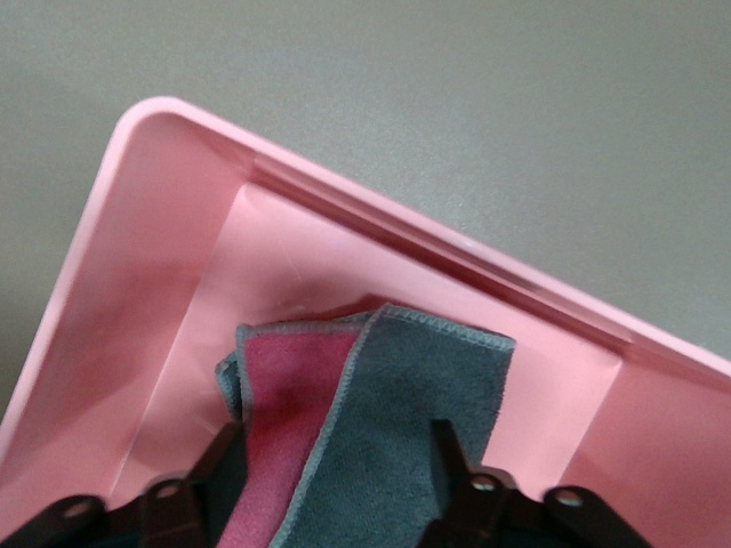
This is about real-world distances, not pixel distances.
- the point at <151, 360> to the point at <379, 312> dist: 4.3 in
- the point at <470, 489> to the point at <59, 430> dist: 5.5 in
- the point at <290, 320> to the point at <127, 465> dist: 4.5 in
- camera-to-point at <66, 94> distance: 8.2 in
